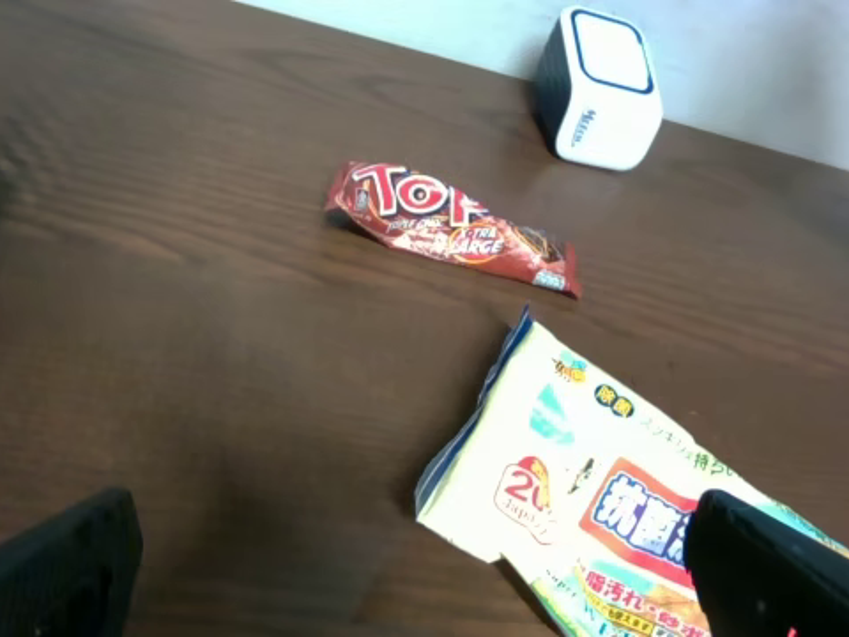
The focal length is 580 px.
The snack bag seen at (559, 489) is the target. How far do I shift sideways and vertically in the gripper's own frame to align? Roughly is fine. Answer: It's 6 centimetres right and 9 centimetres down.
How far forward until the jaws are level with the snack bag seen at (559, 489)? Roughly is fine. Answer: Close to 10 centimetres.
